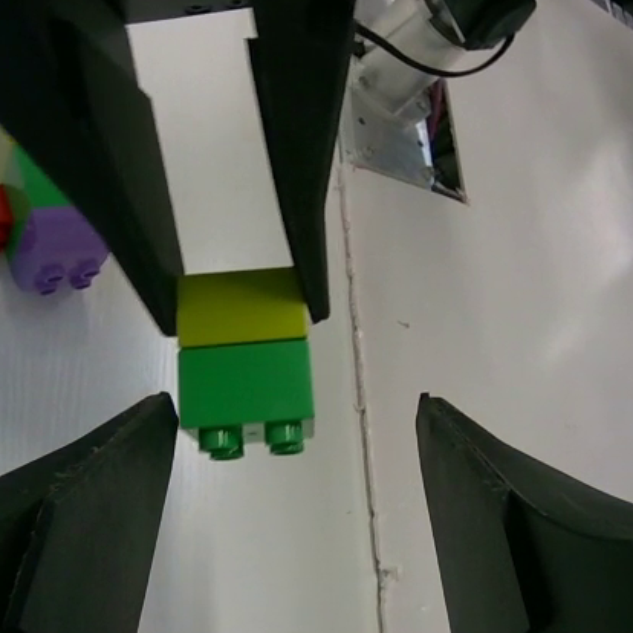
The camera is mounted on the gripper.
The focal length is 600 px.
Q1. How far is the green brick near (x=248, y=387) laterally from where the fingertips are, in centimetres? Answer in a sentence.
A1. The off-center distance of the green brick near (x=248, y=387) from the gripper centerline is 1.0 centimeters to the left.

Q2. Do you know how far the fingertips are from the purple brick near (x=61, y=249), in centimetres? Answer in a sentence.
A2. Measured from the fingertips, the purple brick near (x=61, y=249) is 16.3 centimeters away.

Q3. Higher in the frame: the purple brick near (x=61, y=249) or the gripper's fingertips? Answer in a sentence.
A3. In the frame, the purple brick near (x=61, y=249) appears higher than the gripper's fingertips.

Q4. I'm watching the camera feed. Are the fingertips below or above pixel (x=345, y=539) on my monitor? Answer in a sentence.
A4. In the image, the fingertips are above pixel (x=345, y=539).

